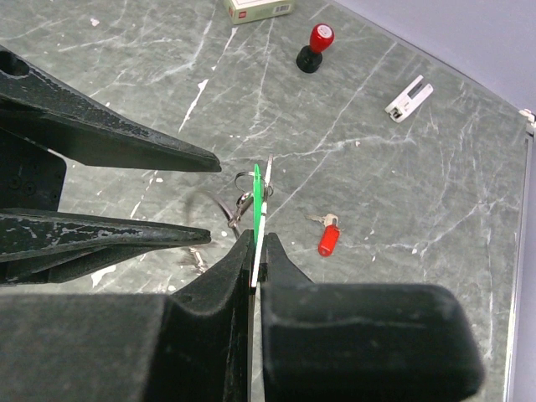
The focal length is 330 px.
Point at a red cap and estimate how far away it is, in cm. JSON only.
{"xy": [322, 35], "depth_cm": 48.8}
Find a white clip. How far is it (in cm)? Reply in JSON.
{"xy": [410, 100], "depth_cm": 56.4}
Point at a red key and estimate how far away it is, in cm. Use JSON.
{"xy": [327, 246], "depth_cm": 47.3}
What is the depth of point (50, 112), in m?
0.11
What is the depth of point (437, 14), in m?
0.59
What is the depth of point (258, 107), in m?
0.51
